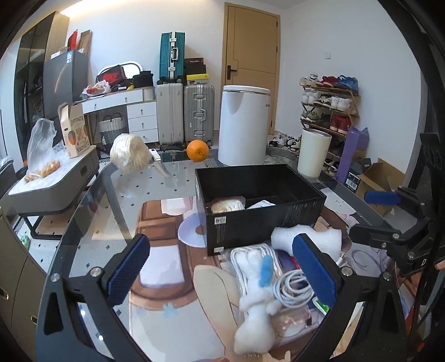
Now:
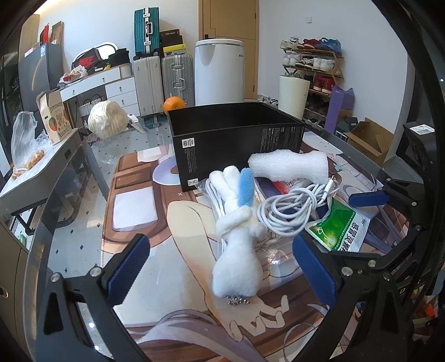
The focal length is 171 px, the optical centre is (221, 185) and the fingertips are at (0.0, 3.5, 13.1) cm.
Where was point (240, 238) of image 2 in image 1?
[259, 312]
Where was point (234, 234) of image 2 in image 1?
[254, 309]
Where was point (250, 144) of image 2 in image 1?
[274, 221]
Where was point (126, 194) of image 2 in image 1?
[152, 249]
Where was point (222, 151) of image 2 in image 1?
[249, 226]
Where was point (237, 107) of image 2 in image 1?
[262, 169]
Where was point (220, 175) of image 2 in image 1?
[245, 256]
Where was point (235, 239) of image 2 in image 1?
[255, 312]
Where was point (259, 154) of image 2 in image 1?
[282, 229]
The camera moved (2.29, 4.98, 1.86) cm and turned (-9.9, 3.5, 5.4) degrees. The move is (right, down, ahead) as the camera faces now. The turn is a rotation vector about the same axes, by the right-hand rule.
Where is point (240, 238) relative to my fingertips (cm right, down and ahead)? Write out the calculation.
Match in image 1: (259, 312)
Lens distortion: too large to triangulate
Estimated depth ≈ 11.6 cm
Right of the camera ≈ 1.3 cm
Down from the camera ≈ 3.8 cm
From the fingertips = (right, down, depth) - fingertips = (1.3, 3.8, 11.6) - (0.0, 3.5, 13.1) = (1.3, 0.3, -1.5) cm
Would closing now pinch that exact spot? yes
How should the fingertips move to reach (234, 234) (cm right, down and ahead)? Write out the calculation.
Match in image 1: (254, 309)
Lens distortion: too large to triangulate
Estimated depth ≈ 11.9 cm
Right of the camera = (x - centre x) · depth / focal length = (234 - 221) · 11.9 / 171 = 0.9 cm
Down from the camera = (y - centre y) · depth / focal length = (234 - 185) · 11.9 / 171 = 3.4 cm
From the fingertips = (right, down, depth) - fingertips = (0.9, 3.4, 11.9) - (0.0, 3.5, 13.1) = (0.9, -0.1, -1.2) cm
Would closing now pinch that exact spot? yes
